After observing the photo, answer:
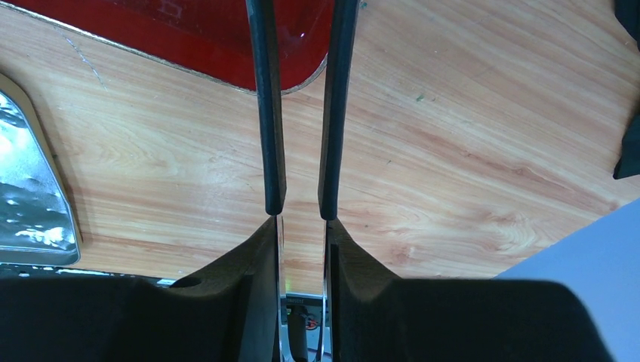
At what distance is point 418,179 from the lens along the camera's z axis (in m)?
0.252

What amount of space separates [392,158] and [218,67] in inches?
5.25

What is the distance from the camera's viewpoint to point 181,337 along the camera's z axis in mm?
41

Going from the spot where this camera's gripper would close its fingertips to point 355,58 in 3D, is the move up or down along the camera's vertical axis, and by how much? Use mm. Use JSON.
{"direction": "up", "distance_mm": 84}

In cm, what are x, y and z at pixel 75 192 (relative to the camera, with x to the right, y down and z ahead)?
(-17.1, 0.9, 22.8)

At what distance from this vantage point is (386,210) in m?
0.279

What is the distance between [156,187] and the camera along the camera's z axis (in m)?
0.231

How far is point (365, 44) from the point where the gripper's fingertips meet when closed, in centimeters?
9.5

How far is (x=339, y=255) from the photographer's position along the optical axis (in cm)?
9.4

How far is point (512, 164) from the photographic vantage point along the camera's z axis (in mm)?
248

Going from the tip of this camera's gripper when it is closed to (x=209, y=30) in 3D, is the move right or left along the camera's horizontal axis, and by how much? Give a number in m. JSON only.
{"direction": "left", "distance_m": 0.045}

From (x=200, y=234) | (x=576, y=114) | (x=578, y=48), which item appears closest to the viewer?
(x=578, y=48)

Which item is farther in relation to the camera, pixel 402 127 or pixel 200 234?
pixel 200 234

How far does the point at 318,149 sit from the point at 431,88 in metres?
0.079

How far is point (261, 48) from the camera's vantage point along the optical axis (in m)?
0.096

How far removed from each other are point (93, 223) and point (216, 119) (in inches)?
5.96

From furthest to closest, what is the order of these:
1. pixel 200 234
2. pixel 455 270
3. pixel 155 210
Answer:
pixel 455 270, pixel 200 234, pixel 155 210

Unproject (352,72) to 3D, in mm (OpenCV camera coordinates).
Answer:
(19, -59, 178)

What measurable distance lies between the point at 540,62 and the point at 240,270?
7.86 inches

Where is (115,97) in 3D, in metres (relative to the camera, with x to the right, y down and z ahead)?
(-0.110, -0.045, 0.176)

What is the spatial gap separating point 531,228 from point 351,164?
0.223 metres

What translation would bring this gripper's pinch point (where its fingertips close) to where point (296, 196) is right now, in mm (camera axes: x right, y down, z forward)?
(-10, -6, 104)

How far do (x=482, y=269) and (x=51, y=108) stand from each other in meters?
0.435

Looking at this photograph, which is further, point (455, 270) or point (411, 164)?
point (455, 270)

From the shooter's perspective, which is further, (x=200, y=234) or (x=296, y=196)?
(x=200, y=234)

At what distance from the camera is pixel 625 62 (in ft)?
0.620

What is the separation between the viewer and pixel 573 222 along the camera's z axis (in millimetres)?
325
